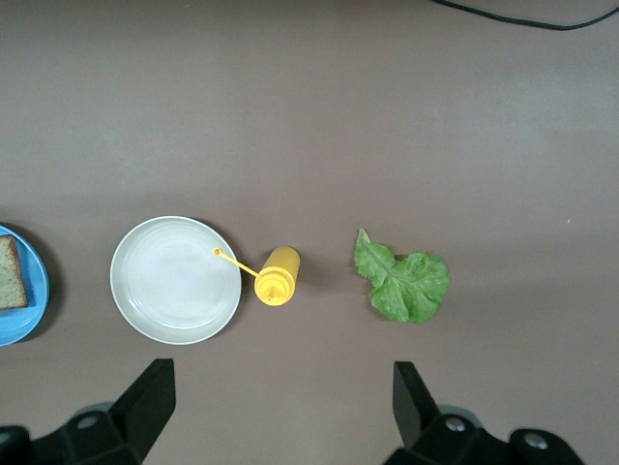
<question>If you kept only the pixel columns with index above width / 2, would the leaf still be visible?</question>
<answer>yes</answer>
<question>Tap the leaf on its side nearest the yellow bottle at pixel (276, 280). Does it scoot left or right as the camera sees it?</question>
<answer>right</answer>
